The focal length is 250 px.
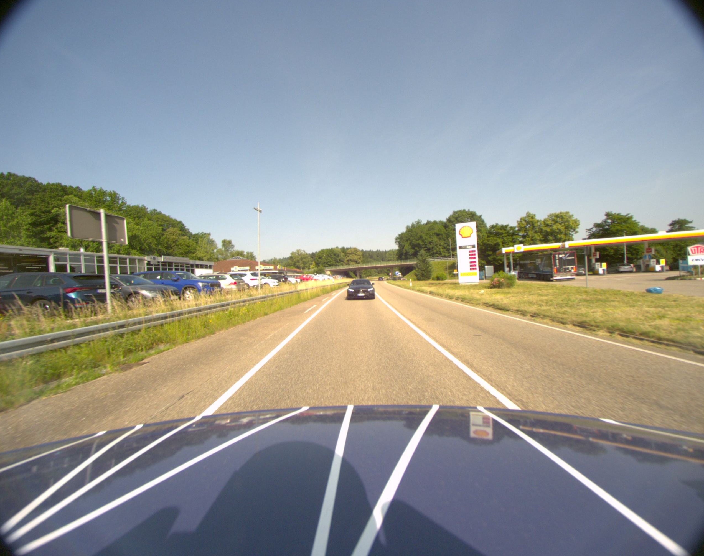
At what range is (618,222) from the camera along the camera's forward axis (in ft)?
180

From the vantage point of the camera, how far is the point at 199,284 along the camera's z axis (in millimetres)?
12788

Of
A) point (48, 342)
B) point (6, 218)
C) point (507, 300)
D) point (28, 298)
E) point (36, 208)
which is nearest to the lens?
point (48, 342)

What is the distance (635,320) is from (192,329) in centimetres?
1226

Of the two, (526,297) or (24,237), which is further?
(24,237)

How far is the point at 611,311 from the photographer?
7890mm

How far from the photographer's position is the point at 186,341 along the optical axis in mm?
7241

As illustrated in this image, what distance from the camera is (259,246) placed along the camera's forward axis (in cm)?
1690

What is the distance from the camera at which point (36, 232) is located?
6823 centimetres

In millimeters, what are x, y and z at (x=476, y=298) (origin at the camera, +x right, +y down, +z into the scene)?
(6568, 1097, 13353)

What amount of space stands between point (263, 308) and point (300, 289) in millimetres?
7935

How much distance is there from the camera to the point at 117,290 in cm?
847

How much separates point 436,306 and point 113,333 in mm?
11501

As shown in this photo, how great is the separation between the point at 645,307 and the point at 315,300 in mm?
16198

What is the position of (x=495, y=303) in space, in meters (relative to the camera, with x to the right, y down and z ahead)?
(6.33, 1.13, 11.17)

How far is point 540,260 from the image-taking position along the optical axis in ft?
124

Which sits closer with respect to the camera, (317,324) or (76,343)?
(76,343)

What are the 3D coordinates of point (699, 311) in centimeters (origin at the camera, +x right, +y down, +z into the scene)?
(950, 92, 693)

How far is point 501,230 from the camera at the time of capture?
64.4m

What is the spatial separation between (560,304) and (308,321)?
9744 mm

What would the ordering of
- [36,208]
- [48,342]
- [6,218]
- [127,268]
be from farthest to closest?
[36,208] > [6,218] > [127,268] > [48,342]

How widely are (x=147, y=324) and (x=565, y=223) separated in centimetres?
7885

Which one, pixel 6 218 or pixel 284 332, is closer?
pixel 284 332
